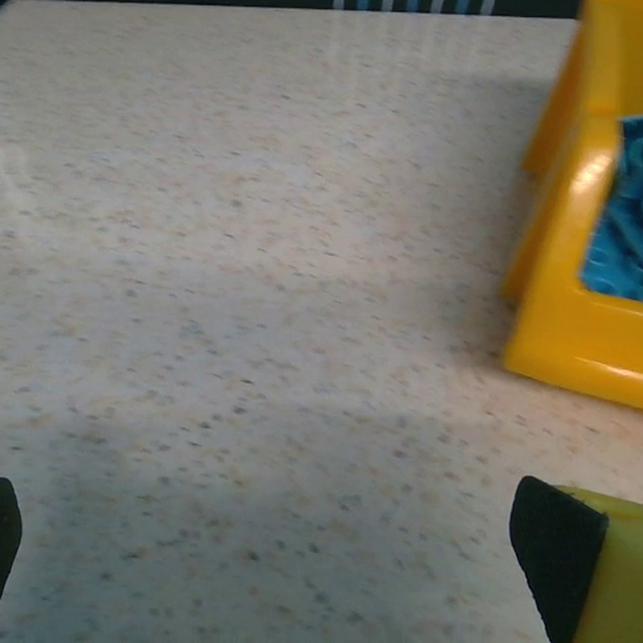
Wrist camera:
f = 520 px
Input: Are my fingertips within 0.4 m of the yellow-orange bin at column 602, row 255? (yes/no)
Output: Yes.
